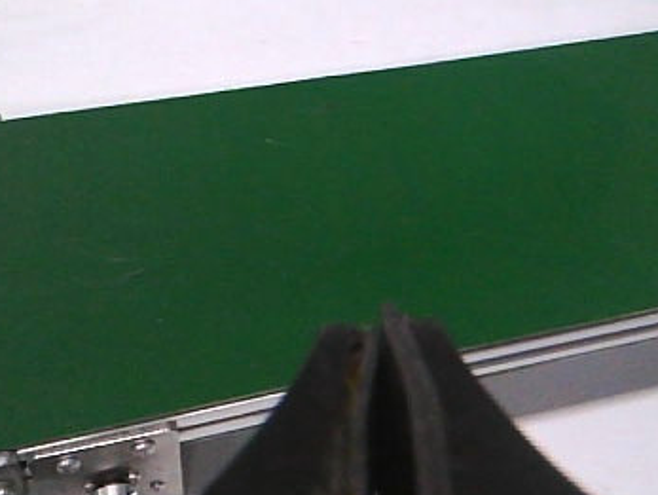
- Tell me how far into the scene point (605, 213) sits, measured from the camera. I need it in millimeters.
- Approximately 384 mm.
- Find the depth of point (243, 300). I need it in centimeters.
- Approximately 35.5 cm.
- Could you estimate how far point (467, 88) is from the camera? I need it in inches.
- Approximately 16.6 in.
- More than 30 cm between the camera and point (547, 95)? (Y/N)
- Y.
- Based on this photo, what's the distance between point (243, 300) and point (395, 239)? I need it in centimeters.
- Approximately 6.5 cm.
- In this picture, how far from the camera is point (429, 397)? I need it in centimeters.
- Approximately 9.5 cm.
